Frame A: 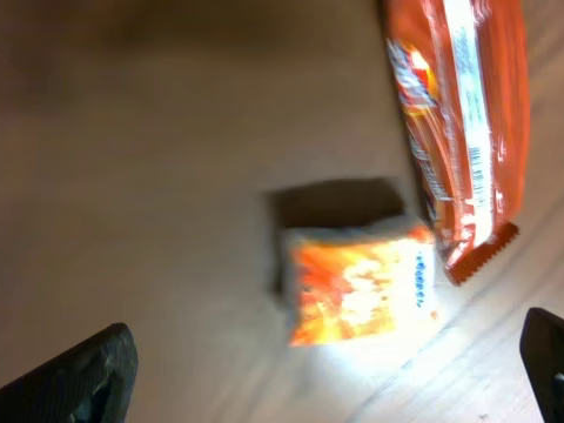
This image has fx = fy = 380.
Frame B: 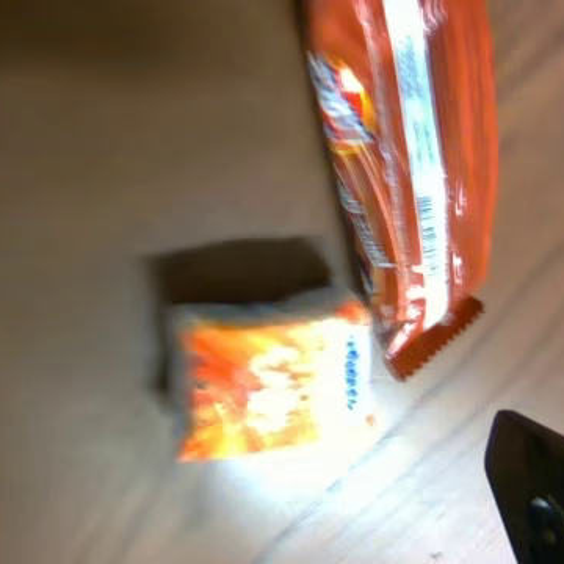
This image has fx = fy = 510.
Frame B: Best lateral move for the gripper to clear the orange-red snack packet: left.
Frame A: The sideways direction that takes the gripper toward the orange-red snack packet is right.
